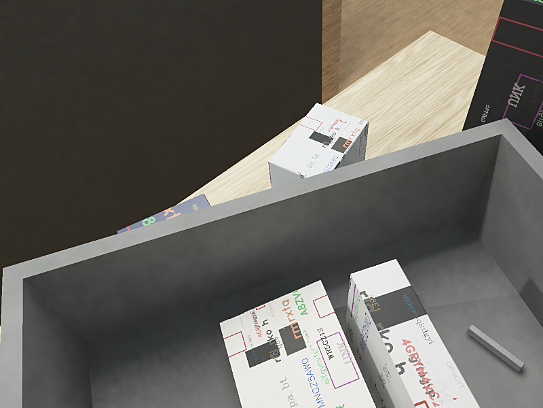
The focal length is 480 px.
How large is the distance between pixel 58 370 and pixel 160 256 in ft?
0.35

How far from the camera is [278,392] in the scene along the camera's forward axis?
0.35 metres

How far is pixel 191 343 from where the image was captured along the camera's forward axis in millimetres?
418

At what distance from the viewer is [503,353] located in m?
0.38

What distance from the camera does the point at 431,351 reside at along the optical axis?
11.98 inches

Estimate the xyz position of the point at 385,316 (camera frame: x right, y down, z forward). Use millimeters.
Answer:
(76, 75, 321)

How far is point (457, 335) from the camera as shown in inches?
15.91

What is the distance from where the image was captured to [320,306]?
37.3cm

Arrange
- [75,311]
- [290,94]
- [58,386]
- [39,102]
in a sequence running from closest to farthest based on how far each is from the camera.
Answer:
[58,386]
[75,311]
[39,102]
[290,94]

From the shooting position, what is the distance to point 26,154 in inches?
24.14

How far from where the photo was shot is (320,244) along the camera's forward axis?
0.42 metres

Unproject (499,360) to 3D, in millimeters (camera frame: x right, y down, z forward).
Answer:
(184, 126, 389)

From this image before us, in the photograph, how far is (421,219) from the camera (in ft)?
1.46

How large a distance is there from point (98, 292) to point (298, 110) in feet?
2.18

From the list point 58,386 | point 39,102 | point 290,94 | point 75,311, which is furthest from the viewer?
point 290,94

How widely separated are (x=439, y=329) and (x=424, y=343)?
0.11m

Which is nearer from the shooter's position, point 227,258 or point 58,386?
point 58,386

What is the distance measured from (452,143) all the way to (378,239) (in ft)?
0.37

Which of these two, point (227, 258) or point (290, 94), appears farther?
point (290, 94)

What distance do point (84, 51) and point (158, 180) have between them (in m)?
0.27

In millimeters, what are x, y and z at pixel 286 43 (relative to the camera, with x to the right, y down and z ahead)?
(26, -273, 821)

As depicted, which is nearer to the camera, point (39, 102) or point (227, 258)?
point (227, 258)

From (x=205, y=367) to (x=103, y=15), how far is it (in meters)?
0.43
